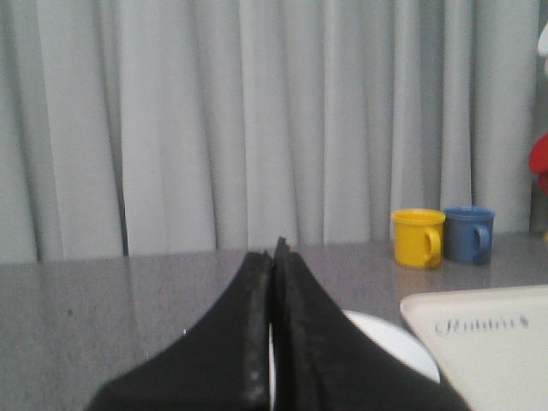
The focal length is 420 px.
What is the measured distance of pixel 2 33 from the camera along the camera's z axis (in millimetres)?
687

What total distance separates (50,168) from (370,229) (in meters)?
0.574

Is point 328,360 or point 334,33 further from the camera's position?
point 334,33

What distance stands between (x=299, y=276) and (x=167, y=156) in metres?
0.652

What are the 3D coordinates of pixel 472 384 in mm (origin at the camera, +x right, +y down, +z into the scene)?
(160, 161, 343)

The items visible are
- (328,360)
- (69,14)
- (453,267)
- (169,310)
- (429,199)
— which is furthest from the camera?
(429,199)

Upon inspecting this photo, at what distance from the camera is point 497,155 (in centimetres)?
75.3

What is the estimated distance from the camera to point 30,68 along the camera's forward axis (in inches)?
27.59

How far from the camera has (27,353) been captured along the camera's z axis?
1.423 feet

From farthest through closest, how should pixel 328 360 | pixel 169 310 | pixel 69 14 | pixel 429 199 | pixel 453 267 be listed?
pixel 429 199 → pixel 69 14 → pixel 453 267 → pixel 169 310 → pixel 328 360

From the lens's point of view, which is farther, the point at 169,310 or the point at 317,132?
the point at 317,132

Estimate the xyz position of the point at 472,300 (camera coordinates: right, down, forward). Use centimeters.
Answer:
(22.6, 13.0, 48.4)

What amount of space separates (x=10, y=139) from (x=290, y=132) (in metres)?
0.469

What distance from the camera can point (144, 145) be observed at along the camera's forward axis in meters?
0.717

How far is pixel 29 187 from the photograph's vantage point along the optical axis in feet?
2.396

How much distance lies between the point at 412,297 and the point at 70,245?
573mm

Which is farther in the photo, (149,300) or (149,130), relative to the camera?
(149,130)

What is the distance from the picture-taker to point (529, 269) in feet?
1.937

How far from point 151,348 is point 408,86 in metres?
0.570

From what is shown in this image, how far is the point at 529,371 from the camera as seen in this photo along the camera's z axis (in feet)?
1.158

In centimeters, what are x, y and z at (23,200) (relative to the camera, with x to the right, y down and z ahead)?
(-42.7, 2.4, 72.1)

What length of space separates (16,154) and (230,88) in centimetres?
37.4

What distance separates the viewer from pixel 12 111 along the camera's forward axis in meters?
0.701
